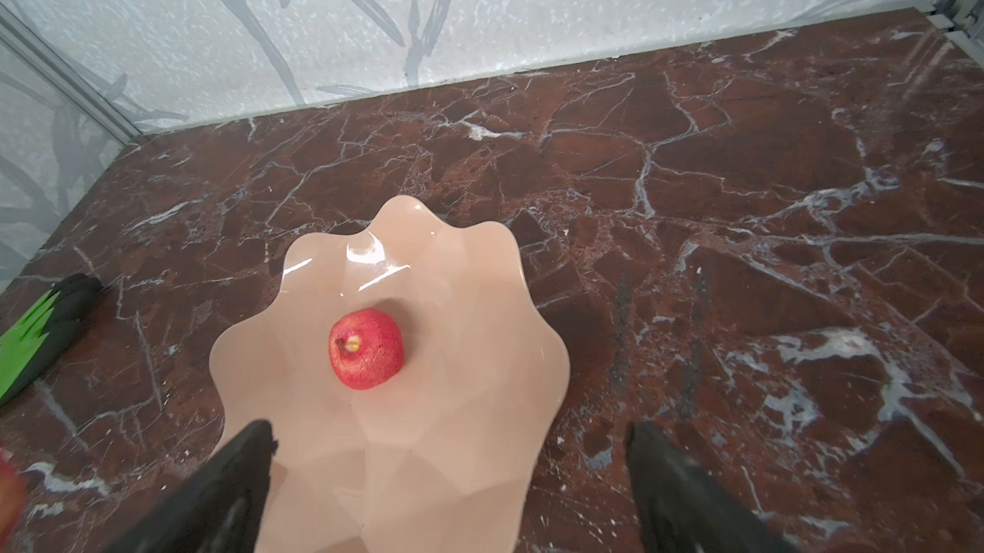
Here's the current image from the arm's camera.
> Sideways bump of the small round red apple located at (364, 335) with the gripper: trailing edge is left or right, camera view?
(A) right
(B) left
(A)
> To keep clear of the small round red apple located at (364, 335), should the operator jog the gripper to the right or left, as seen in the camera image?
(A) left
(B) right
(B)
